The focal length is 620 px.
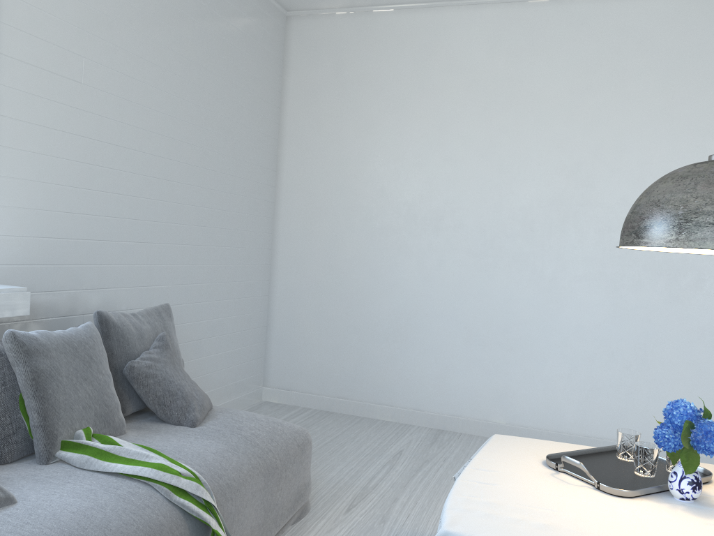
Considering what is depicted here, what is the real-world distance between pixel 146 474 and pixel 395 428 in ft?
10.2

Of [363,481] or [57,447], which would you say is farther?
[363,481]

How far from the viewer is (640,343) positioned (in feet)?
16.0

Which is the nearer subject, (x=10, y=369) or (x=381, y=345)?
(x=10, y=369)

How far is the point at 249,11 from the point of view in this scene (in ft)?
17.0

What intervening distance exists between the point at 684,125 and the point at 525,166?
1205 millimetres

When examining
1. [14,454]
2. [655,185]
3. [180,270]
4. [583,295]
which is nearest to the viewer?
[655,185]

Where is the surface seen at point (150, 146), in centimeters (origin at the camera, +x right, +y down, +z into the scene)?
(-138, -88, 413)

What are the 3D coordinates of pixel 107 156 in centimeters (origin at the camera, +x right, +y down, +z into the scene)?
(-152, -75, 377)

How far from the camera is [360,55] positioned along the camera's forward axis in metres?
5.58

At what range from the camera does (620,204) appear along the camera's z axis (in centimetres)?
490

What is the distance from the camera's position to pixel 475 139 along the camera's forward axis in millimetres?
5262

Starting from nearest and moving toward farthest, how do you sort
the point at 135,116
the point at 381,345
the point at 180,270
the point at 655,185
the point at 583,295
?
the point at 655,185 → the point at 135,116 → the point at 180,270 → the point at 583,295 → the point at 381,345

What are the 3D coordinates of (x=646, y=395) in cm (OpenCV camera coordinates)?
(228, 91, 487)

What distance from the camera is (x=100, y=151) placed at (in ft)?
12.2

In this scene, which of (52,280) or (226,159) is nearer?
(52,280)

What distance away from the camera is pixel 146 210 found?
13.6 feet

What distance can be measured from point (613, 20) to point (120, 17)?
3.67 metres

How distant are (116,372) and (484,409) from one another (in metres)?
3.17

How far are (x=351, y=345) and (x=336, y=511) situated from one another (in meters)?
2.23

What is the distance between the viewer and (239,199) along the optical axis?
17.3 ft

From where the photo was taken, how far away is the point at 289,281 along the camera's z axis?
5860mm

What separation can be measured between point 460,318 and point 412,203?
1.09 metres
